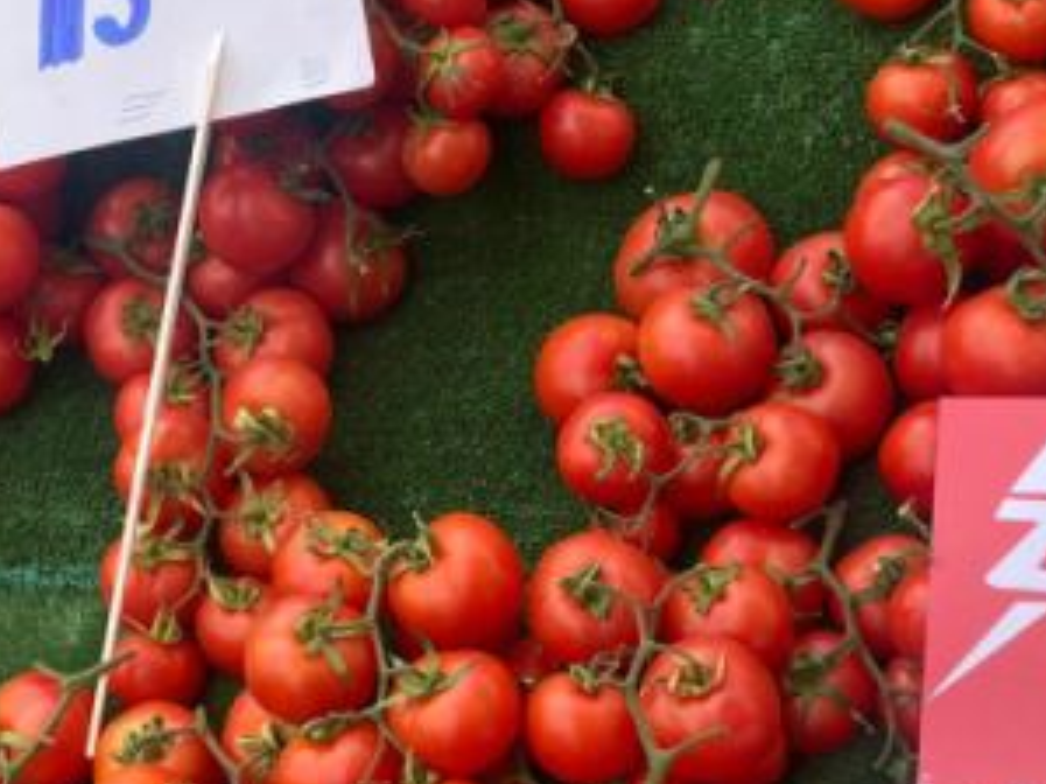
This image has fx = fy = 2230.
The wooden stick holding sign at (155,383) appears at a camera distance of 30.3 in.
